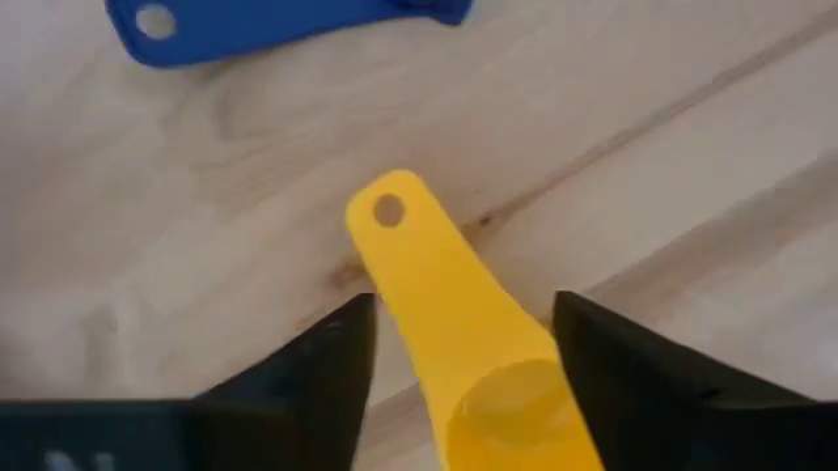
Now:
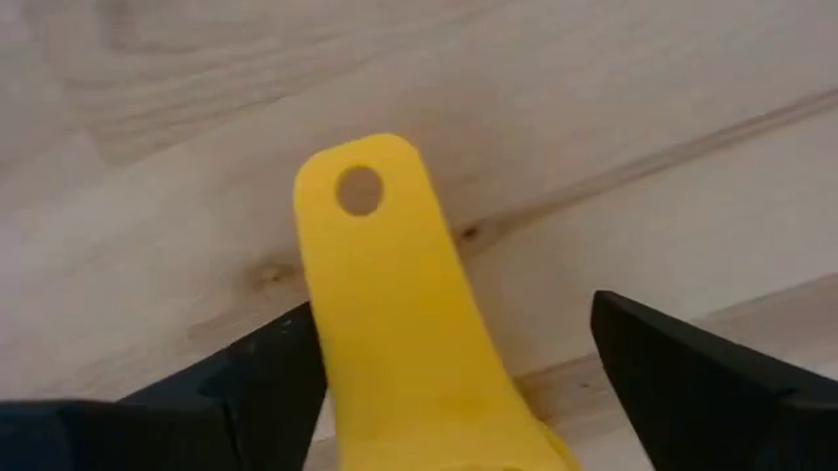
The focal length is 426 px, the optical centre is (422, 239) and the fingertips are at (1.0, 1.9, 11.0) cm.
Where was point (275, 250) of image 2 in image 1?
[349, 257]
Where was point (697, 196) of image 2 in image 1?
[633, 169]
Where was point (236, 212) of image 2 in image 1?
[317, 236]
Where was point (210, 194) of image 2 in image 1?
[297, 226]
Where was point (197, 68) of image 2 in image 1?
[280, 142]
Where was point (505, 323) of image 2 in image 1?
[521, 279]
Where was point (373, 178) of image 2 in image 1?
[397, 201]
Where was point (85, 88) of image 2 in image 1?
[203, 168]
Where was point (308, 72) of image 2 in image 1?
[357, 132]
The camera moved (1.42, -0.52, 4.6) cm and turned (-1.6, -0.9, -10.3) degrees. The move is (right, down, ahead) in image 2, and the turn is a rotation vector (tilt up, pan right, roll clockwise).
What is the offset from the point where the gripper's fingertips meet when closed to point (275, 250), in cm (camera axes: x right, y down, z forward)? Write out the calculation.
Same point in image 1: (349, 257)
Lens distortion: small
With the camera's turn undone = (349, 257) rotated by (1.6, 0.9, 10.3) degrees = (355, 232)
Disparity in x = 355 − 275 = 80 px
Pixels from centre = 355 − 422 = -67 px
Depth = (focal length × move right − pixels from centre × move ahead) / disparity = (426 × 1.42 − (-67) × 4.6) / 80 = (604.92 − (-308.2)) / 80 = 913.12 / 80 = 11.4 cm
Right of the camera = (x − centre x) × depth / focal length = (275 − 422) × 11.4 / 426 = -3.9 cm
Down from the camera = (y − centre y) × depth / focal length = (250 − 239) × 11.4 / 426 = 0.3 cm
From the fingertips = (right, down, depth) − fingertips = (-3.9, 0.3, 11.4) − (1.0, 1.9, 11.0) = (-4.9, -1.6, 0.4) cm
Between the fingers? maybe
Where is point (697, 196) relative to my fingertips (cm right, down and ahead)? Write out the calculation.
Same point in image 1: (633, 169)
Lens distortion: small
With the camera's turn undone = (633, 169) rotated by (1.6, 0.9, 10.3) degrees = (653, 196)
Disparity in x = 653 − 697 = -44 px
Pixels from centre = 653 − 422 = 231 px
Depth = (focal length × move right − pixels from centre × move ahead) / disparity = (426 × 1.42 − 231 × 4.6) / (-44) = (604.92 − 1062.6) / (-44) = -457.68 / (-44) = 10.4 cm
Right of the camera = (x − centre x) × depth / focal length = (697 − 422) × 10.4 / 426 = 6.7 cm
Down from the camera = (y − centre y) × depth / focal length = (196 − 239) × 10.4 / 426 = -1.0 cm
From the fingertips = (right, down, depth) − fingertips = (6.7, -1.0, 10.4) − (1.0, 1.9, 11.0) = (5.7, -2.9, -0.6) cm
Between the fingers? no
